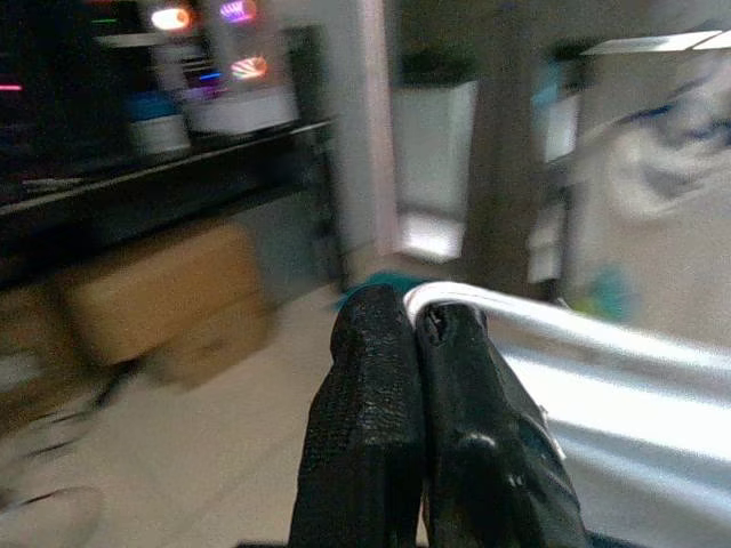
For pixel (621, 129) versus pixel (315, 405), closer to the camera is pixel (315, 405).
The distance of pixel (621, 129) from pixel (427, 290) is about 58.2 centimeters.
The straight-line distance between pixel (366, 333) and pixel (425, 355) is 1.0 centimeters.
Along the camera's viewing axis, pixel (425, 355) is 7.3 centimeters out.
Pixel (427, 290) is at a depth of 9.5 centimeters.
